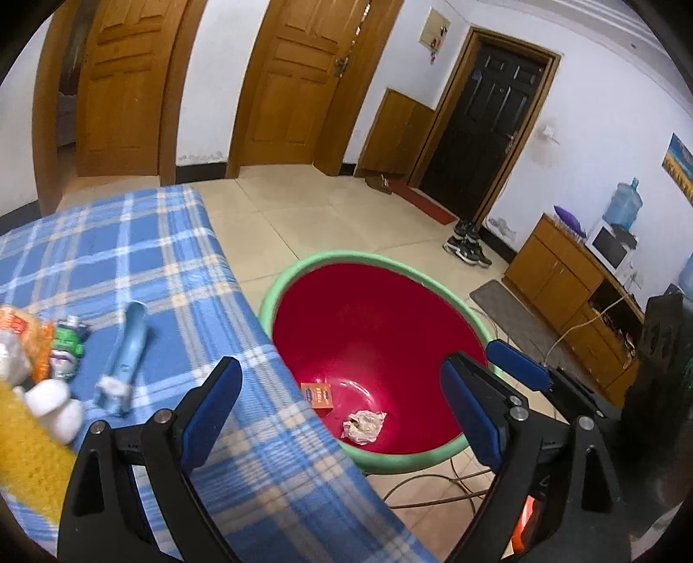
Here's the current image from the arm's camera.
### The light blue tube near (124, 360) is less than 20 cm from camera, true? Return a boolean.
true

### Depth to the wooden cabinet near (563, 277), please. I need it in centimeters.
roughly 124.2 cm

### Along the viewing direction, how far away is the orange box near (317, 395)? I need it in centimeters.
roughly 38.2 cm

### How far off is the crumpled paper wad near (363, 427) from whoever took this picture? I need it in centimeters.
roughly 37.4 cm

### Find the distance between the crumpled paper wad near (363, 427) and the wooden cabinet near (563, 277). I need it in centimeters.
roughly 162.6 cm

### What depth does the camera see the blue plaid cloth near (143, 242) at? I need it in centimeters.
roughly 20.4 cm

